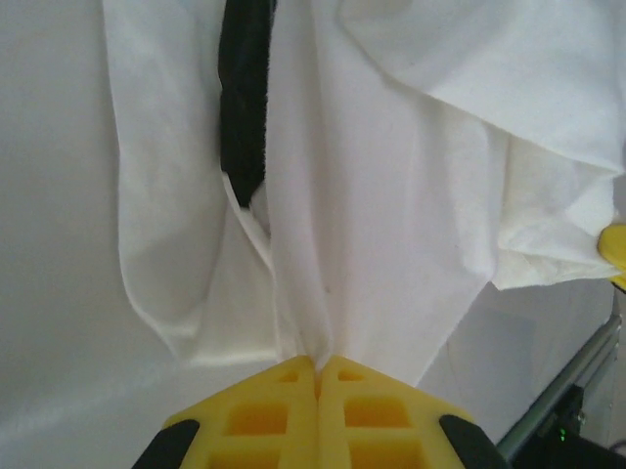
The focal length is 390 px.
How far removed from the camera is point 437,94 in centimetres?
13.9

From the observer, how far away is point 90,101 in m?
0.096

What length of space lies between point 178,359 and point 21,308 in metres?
0.045

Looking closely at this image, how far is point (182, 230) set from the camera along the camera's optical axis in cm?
11.5

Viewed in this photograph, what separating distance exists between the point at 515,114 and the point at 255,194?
10.8cm

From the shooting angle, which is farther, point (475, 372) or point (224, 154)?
point (475, 372)

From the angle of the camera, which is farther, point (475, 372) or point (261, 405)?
point (475, 372)

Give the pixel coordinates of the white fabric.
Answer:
(372,234)

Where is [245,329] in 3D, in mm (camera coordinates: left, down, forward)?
(24, 33, 134)

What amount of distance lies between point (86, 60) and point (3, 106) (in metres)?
0.022

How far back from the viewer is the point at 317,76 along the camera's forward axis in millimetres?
126

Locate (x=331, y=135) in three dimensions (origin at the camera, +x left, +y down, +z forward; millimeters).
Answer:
(-6, -32, 127)

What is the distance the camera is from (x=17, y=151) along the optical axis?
0.287 ft

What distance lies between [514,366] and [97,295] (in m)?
0.317

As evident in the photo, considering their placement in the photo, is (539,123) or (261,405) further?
(539,123)

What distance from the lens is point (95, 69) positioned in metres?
0.095

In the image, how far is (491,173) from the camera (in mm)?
156

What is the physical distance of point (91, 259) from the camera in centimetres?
10.0
